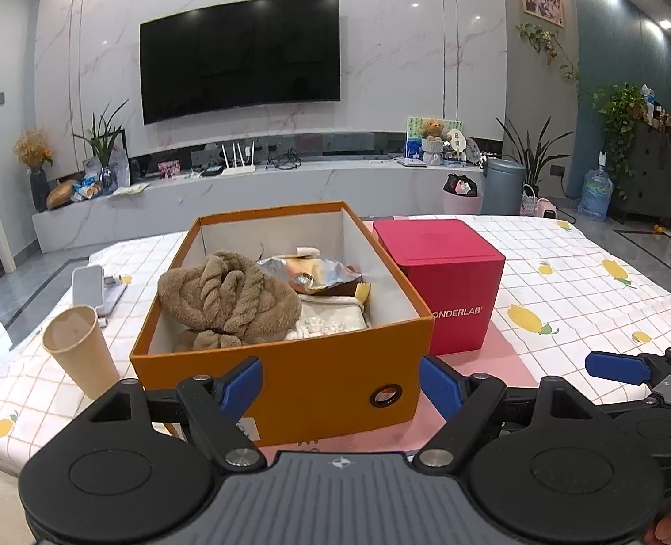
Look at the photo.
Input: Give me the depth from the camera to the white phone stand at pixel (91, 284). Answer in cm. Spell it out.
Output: thirty-eight centimetres
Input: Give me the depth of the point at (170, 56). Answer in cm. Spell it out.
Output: one hundred forty centimetres
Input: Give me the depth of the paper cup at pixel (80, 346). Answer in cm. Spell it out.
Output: twenty-three centimetres
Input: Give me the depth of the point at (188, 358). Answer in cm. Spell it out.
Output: eighteen centimetres
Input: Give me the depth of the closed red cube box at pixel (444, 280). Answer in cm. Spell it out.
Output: twenty-nine centimetres
